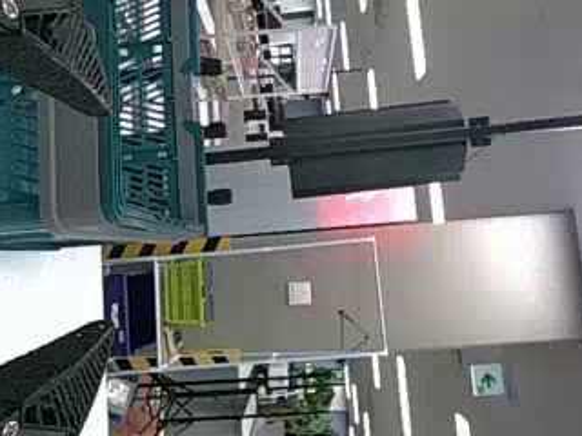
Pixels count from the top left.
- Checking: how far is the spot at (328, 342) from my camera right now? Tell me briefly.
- Approximately 7.2 feet.
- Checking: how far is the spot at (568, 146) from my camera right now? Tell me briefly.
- Approximately 7.4 feet.
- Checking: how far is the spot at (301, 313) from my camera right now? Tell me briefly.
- Approximately 7.2 feet.
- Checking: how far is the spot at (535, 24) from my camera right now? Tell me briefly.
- Approximately 8.2 feet.
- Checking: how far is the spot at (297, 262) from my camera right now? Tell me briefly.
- Approximately 7.3 feet.
